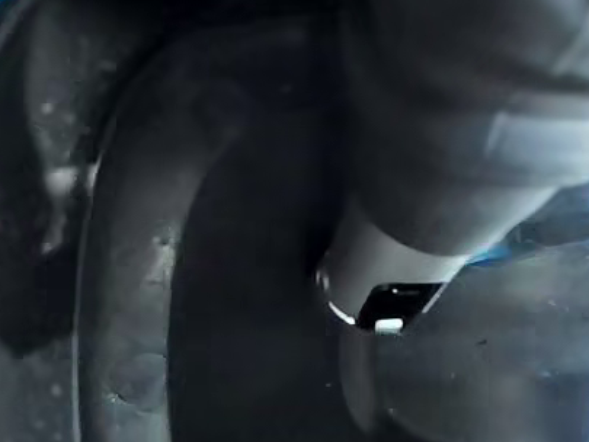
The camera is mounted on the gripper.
Query: Could you check if the surface at (214, 144) is closer to the camera than 5.5cm? True or false?
Result: False.
Query: Could you check if the surface at (103, 320) is closer to the camera than 28cm? True or false?
Result: True.
Query: Could you check if the surface at (309, 48) is closer to the camera than 4cm? True or false?
Result: False.
Query: Could you check if the surface at (269, 67) is closer to the camera than 5.8cm? True or false?
Result: False.
